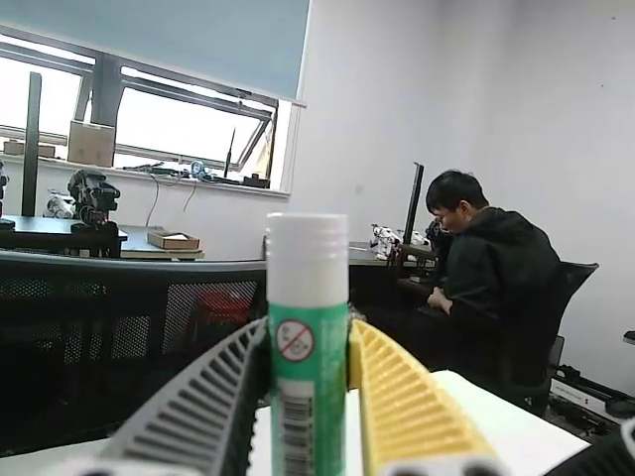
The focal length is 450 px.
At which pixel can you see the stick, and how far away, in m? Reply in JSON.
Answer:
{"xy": [308, 298], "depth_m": 0.109}

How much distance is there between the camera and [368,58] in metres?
2.847

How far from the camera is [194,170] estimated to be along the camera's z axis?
7.744 feet

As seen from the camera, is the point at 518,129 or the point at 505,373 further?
the point at 518,129

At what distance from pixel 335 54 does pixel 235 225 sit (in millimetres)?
1202

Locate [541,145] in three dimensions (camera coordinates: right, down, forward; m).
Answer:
(1.345, -0.572, 2.703)

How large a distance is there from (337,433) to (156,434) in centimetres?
5.3

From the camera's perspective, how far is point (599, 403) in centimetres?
173.3

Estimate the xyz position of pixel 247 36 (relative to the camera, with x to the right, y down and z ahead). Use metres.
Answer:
(-0.354, -1.036, 2.279)

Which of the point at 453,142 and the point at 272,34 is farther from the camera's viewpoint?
the point at 453,142

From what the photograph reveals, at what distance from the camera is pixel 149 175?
2186 mm

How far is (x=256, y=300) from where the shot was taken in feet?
2.192

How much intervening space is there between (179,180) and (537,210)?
2.073m

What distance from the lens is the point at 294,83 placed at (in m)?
2.492

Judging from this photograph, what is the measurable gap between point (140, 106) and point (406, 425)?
2.378 metres

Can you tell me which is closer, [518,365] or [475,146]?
[518,365]

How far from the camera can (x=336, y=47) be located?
2696 mm

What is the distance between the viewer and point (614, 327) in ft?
7.494
